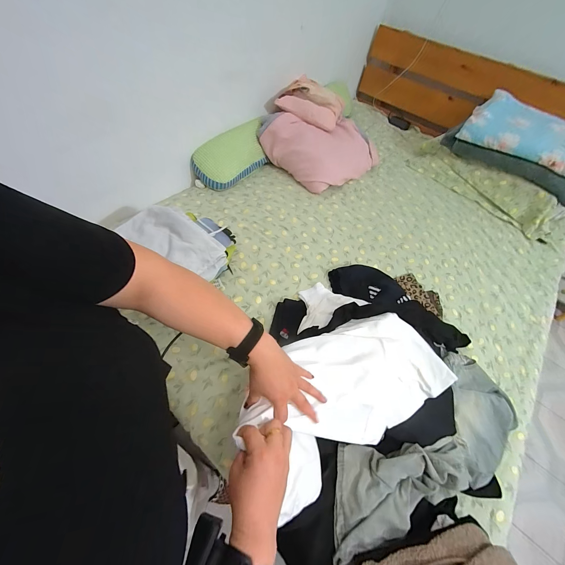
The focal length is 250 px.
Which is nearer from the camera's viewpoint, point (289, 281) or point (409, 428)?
point (409, 428)

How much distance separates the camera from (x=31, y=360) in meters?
0.378

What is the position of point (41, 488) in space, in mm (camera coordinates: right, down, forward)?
(-330, 282, 336)

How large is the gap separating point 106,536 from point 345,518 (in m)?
0.455

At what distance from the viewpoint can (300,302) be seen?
2.708ft

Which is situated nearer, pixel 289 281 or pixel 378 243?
pixel 289 281

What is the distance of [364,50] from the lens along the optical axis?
136.7 cm

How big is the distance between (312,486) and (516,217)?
141.8cm

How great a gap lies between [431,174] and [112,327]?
1.529m

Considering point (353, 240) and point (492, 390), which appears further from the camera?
point (353, 240)

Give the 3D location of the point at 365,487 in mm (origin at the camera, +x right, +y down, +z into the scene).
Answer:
(182, 450, 539)

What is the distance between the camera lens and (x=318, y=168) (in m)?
1.094

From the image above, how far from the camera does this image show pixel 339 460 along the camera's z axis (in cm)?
55.8

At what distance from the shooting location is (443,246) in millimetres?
1048

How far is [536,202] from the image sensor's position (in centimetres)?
109.5

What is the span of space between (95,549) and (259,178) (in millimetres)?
1217

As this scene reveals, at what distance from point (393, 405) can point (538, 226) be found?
1.171 meters

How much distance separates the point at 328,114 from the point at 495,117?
745 mm

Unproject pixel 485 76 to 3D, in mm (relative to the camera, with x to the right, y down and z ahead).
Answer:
(1043, -1061, 1261)

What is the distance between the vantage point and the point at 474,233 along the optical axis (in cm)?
111.8

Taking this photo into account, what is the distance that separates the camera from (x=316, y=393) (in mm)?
439

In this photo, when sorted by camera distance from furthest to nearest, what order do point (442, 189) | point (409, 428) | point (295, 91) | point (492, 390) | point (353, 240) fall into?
1. point (442, 189)
2. point (295, 91)
3. point (353, 240)
4. point (492, 390)
5. point (409, 428)

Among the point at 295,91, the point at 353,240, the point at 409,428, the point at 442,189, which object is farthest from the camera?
the point at 442,189
